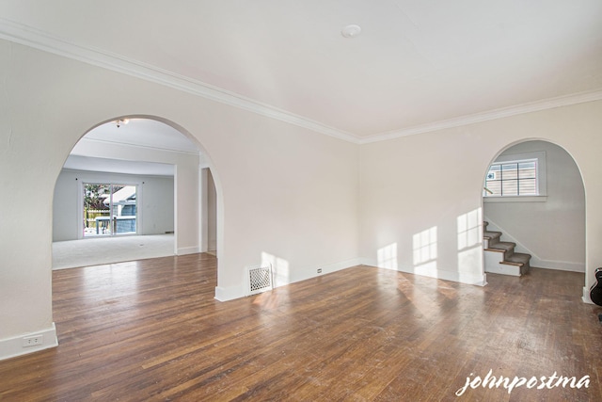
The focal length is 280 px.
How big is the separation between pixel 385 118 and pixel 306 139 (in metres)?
1.34

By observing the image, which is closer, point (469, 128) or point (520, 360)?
point (520, 360)

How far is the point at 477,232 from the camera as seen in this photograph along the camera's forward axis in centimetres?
445

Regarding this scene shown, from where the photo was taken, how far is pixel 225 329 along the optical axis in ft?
9.41

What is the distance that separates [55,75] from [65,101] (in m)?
0.22

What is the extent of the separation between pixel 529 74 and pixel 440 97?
0.92 m

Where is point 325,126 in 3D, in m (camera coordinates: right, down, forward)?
(0.45, -1.34, 5.09)

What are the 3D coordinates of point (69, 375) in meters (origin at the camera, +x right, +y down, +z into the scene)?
(-1.71, 1.29, 2.09)

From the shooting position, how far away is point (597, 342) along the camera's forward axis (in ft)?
8.41

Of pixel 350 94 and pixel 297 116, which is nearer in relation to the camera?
pixel 350 94

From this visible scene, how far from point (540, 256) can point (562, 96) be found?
3.38 m

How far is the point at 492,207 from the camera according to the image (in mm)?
6199

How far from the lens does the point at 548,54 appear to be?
271 centimetres

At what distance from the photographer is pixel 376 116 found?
178 inches

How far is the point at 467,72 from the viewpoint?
309cm

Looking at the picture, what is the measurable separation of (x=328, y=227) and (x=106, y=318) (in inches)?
138

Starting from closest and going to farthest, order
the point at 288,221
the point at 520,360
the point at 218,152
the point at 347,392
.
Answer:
1. the point at 347,392
2. the point at 520,360
3. the point at 218,152
4. the point at 288,221

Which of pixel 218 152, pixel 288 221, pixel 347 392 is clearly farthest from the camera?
pixel 288 221

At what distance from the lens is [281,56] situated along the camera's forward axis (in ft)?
9.02

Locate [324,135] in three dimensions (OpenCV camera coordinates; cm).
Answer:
(44, -121, 519)

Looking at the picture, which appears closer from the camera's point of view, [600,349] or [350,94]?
[600,349]

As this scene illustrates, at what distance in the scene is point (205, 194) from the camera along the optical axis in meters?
7.64

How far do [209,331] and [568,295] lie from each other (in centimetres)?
472
